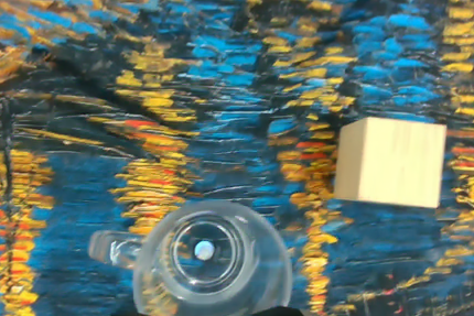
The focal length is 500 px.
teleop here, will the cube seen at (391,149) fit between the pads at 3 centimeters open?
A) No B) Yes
A

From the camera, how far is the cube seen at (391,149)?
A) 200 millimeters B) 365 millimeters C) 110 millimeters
B

